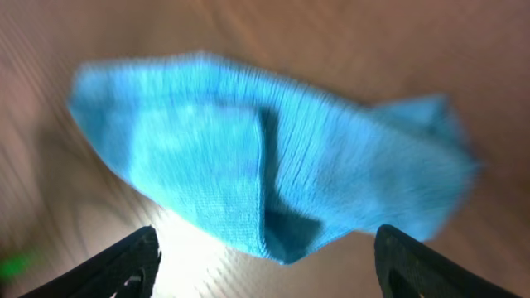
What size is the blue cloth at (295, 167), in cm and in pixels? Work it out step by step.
True span ≈ 30.4 cm
Endpoints: (81, 129), (462, 197)
Span in the image = sqrt((462 - 81)^2 + (197 - 129)^2) = 387 px
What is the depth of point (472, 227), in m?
0.171
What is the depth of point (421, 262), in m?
0.068
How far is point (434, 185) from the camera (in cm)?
16.9
